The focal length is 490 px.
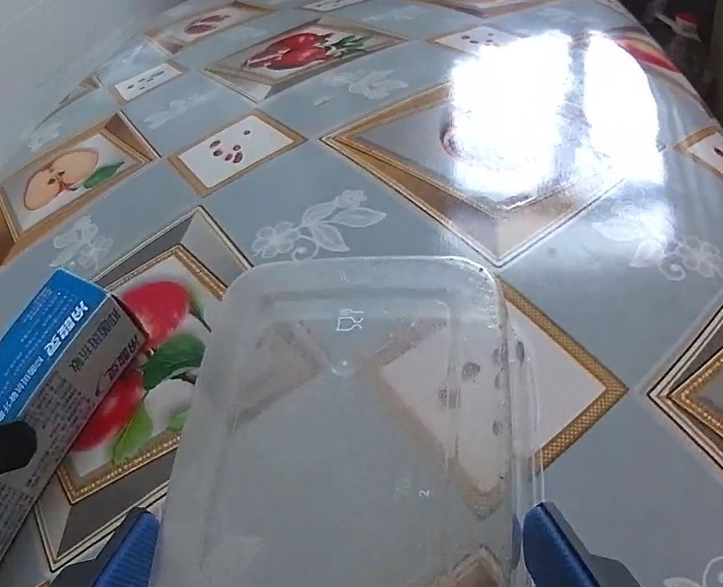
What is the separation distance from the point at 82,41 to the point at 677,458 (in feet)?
2.29

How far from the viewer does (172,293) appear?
227 millimetres

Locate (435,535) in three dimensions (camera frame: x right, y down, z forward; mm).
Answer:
(19, 59, 110)

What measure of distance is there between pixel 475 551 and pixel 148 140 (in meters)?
0.35

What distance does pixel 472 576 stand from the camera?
0.10 m

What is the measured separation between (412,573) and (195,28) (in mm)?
597

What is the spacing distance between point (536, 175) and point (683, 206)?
0.258 ft

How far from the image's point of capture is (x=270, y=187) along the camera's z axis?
26.4 cm

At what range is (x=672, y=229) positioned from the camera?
0.20 m

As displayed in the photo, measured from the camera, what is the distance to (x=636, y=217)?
207 millimetres

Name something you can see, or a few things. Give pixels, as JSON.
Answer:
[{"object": "clear plastic container", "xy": [357, 458]}]

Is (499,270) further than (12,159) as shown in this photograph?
No

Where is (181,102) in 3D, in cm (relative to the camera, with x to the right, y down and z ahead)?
(-14.4, -16.3, 36.7)

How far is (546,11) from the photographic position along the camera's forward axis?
1.277 ft

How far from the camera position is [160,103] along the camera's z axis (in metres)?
0.38

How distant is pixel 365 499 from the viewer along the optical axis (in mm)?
117

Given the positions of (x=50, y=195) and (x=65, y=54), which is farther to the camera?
(x=65, y=54)

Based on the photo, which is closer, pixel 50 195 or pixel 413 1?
pixel 50 195
